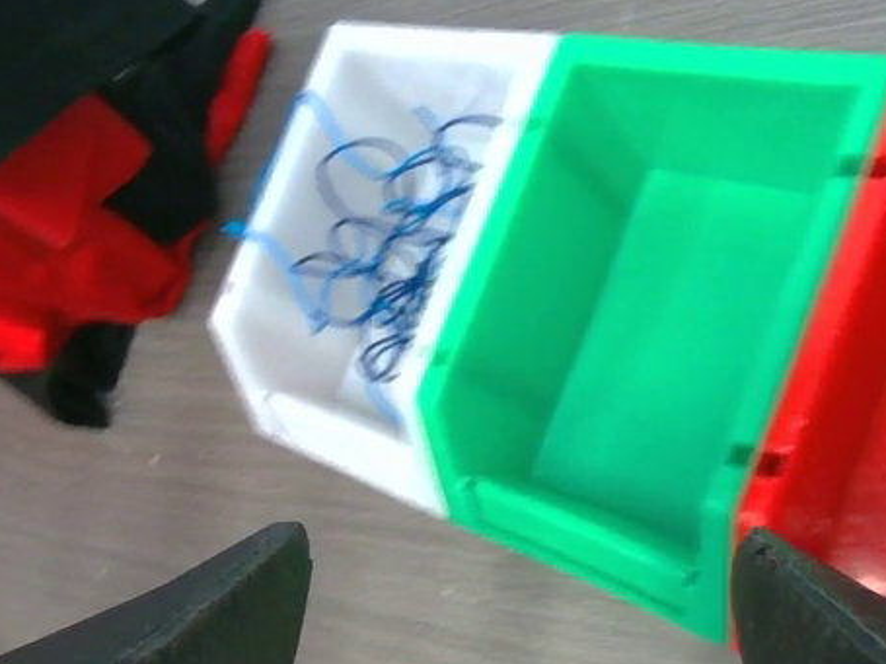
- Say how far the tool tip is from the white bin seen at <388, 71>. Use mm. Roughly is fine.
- 276 millimetres
